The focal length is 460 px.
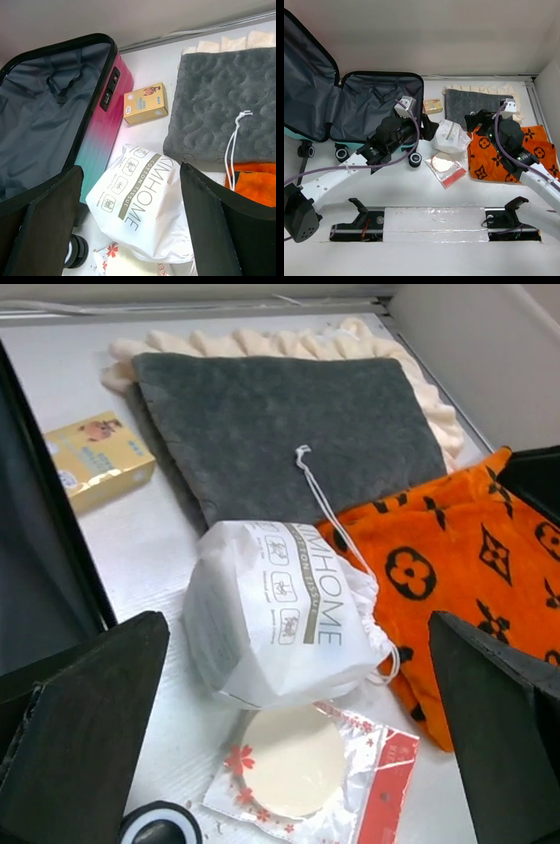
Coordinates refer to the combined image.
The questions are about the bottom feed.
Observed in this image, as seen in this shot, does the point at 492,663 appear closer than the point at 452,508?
Yes

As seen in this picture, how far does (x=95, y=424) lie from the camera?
420mm

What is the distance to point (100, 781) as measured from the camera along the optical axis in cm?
10.6

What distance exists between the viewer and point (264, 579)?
0.304 metres

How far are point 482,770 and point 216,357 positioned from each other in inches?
19.40

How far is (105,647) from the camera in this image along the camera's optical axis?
11.2cm

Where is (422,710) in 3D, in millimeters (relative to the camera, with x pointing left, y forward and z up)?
(-130, 407, -134)

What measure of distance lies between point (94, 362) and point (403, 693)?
0.464 m

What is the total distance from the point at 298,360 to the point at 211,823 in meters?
0.476

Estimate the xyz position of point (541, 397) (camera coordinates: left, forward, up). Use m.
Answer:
(-0.386, 0.646, 0.246)

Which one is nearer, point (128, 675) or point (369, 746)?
point (128, 675)

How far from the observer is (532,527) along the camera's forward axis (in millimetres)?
567

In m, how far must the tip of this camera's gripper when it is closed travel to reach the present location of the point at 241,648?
0.142

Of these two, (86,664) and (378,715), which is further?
(378,715)

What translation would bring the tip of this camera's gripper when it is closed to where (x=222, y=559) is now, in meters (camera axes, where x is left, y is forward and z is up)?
(0.043, 0.164, 0.022)

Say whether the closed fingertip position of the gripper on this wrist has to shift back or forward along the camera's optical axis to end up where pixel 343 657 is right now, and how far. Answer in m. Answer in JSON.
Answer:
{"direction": "forward", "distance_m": 0.173}

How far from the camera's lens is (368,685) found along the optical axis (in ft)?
1.388

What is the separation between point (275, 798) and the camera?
0.347m

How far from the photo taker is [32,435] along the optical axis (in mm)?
303

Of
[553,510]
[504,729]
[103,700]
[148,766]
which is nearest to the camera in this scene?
[504,729]

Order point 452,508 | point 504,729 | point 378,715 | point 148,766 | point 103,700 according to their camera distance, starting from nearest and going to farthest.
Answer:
1. point 504,729
2. point 103,700
3. point 148,766
4. point 378,715
5. point 452,508

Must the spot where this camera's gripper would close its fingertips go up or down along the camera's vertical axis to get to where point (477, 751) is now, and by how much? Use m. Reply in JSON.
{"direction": "down", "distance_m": 0.025}

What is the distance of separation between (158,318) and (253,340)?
5.60 inches

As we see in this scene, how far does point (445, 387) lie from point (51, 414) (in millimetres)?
606

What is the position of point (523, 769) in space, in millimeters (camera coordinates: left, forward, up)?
(-45, 79, -37)

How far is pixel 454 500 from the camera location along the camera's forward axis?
0.524 meters
